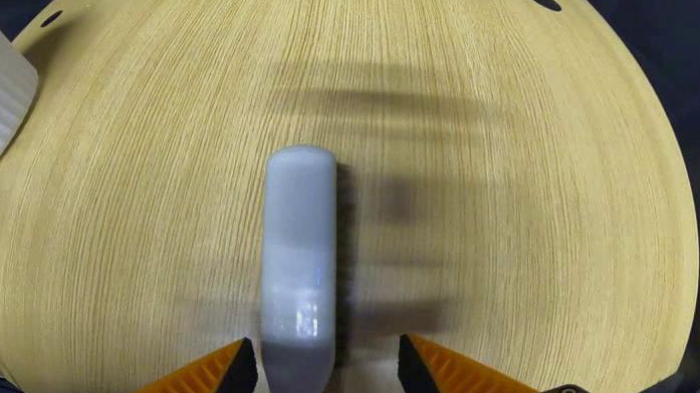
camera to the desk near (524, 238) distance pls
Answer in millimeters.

Depth: 174 mm.

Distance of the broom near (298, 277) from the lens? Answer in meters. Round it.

Estimated at 0.13 m.

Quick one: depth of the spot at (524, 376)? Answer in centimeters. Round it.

I'd say 15 cm.

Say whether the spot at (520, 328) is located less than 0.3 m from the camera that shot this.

Yes.

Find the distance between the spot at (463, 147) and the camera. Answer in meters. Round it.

Around 0.19 m.

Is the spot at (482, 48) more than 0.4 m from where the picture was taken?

No.

